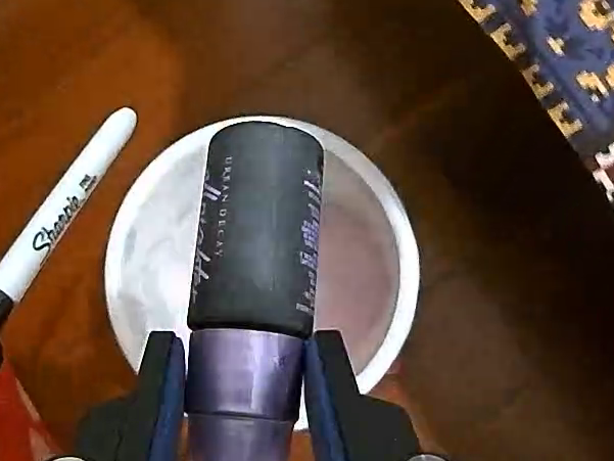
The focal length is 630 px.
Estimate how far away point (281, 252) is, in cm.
12.0
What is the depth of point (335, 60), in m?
0.566
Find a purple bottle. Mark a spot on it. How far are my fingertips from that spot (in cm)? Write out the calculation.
Where the fingertips would meet: at (238, 370), depth ≈ 12.9 cm
Purple bottle: at (250, 317), depth ≈ 11.5 cm
Ahead = object depth − fingertip depth = 11.5 − 12.9 = -1.4 cm
Right of the fingertips ≈ 0.2 cm
Down from the fingertips ≈ -1.4 cm
Straight-line distance = √(ahead² + right² + down²) = √((-1.4)² + 0.2² + (-1.4)²) = 2.0 cm
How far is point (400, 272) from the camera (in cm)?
33.9
